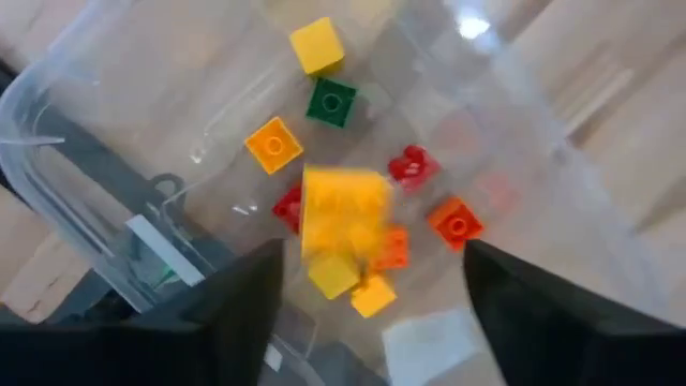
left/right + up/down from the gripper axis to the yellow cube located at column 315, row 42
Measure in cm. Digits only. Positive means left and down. (3.1, -7.3)
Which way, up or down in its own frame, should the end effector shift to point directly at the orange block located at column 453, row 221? down
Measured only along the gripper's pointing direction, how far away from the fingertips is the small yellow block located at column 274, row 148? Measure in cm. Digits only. 16.4
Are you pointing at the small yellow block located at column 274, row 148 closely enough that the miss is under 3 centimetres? No.
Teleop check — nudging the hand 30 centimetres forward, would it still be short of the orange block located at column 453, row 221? No.
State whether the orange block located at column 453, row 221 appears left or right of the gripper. right
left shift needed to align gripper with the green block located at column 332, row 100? Yes.
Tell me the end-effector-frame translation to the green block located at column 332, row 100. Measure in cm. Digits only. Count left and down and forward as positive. (2.0, -3.4, 17.4)
